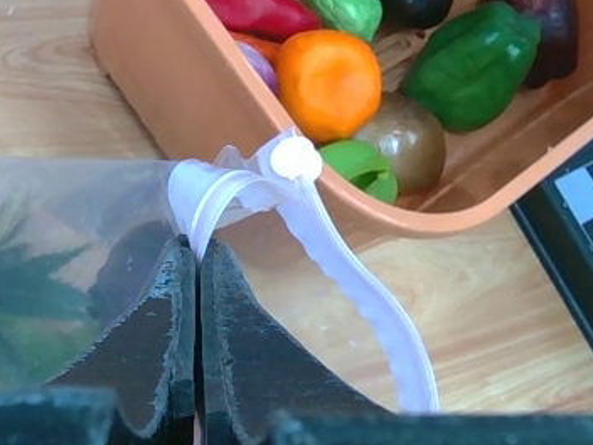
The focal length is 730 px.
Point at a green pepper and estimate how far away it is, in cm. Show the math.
Position in the image: (464, 80)
Edge pixels: (429, 37), (517, 90)
Apparent span = sqrt((517 - 429)^2 + (90 - 37)^2) = 103 px
Real span ≈ 6.9 cm
Distance = focal length * real span / apparent span = 730 * 6.9 / 103 = 48.9 cm
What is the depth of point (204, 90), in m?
0.36
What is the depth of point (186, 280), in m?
0.12
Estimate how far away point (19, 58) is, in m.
0.47
